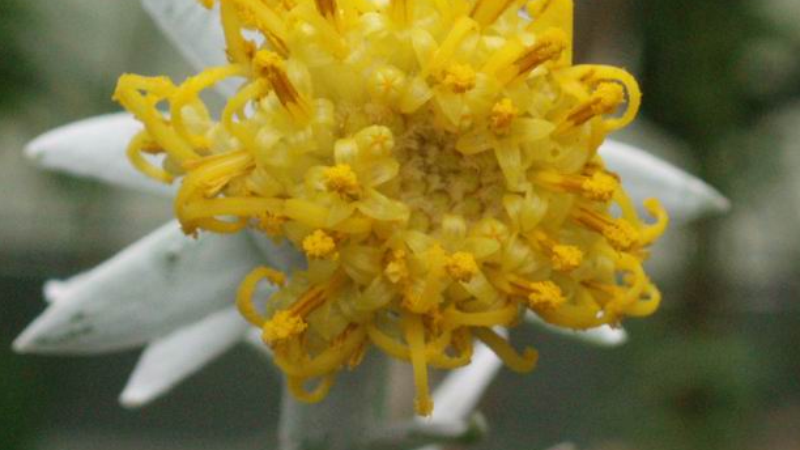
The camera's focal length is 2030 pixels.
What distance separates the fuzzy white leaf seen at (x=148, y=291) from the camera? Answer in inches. About 3.2 inches from the camera.
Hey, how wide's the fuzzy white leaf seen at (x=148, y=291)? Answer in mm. Around 4 millimeters across.
